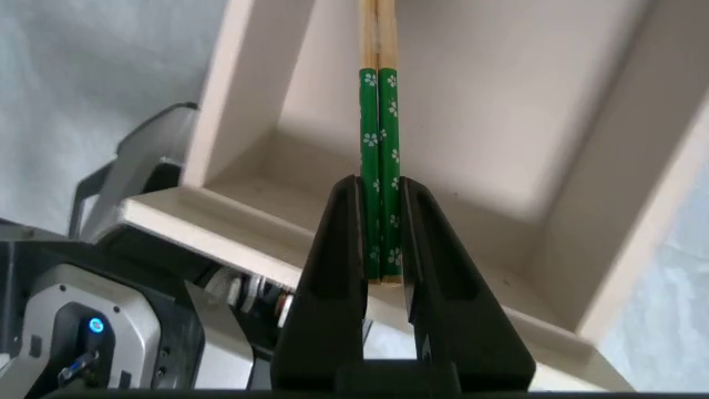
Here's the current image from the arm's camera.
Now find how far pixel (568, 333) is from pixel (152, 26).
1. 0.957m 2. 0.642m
1
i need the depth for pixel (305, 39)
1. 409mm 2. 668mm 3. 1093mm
1
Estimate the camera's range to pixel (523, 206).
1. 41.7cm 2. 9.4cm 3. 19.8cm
1
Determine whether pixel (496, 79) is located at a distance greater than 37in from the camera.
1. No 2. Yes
1
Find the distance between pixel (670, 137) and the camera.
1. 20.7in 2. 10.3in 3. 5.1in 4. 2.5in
2
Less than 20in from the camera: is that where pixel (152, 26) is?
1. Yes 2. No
2
